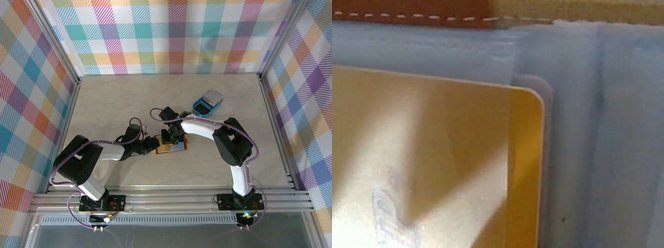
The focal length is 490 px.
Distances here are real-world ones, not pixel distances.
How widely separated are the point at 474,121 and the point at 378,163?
0.022 metres

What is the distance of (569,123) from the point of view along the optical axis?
0.259ft

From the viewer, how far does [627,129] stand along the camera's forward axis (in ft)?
0.254

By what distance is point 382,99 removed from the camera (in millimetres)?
82

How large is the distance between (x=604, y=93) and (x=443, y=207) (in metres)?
0.034

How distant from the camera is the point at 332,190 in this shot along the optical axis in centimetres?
9.4

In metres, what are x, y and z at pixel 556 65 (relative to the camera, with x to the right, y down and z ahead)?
(0.009, -0.009, 0.077)

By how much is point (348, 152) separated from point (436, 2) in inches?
1.25

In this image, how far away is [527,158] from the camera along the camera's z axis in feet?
0.251

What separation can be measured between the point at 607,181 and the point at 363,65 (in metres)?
0.046

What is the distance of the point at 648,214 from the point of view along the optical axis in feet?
0.265

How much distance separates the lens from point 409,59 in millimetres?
79

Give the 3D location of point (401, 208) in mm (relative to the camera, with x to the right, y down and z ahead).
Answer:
(-18, 16, 90)

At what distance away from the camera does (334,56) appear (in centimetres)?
8.3

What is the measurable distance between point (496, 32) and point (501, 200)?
28 millimetres

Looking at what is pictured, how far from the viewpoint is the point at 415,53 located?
78mm

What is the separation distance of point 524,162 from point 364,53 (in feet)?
0.106

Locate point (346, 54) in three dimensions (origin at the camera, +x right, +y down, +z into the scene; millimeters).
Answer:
(-26, -12, 82)
